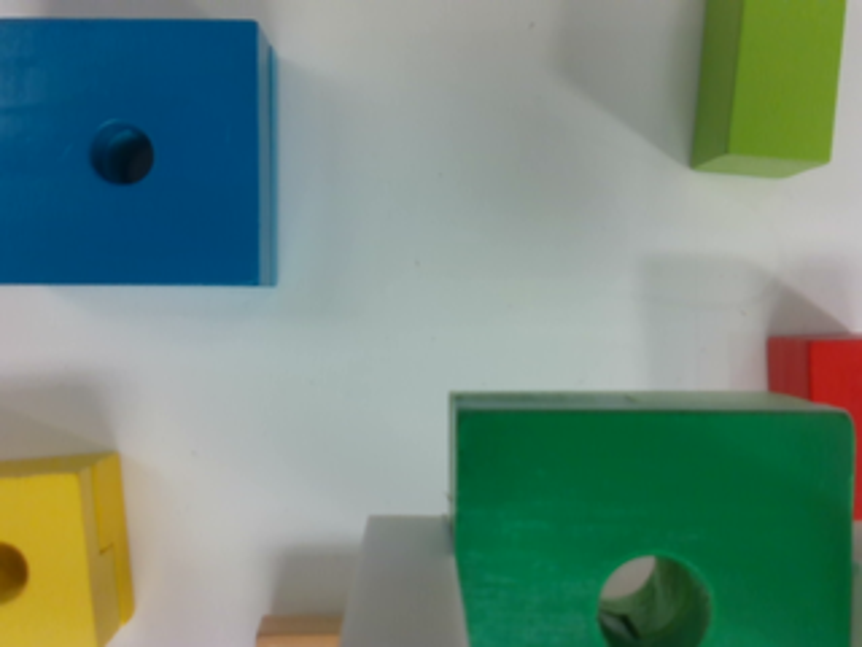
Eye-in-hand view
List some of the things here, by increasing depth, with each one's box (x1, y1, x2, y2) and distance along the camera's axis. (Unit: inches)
yellow block: [0, 453, 135, 647]; 8.7 in
red block: [768, 337, 862, 520]; 8.9 in
blue block: [0, 19, 275, 286]; 9.2 in

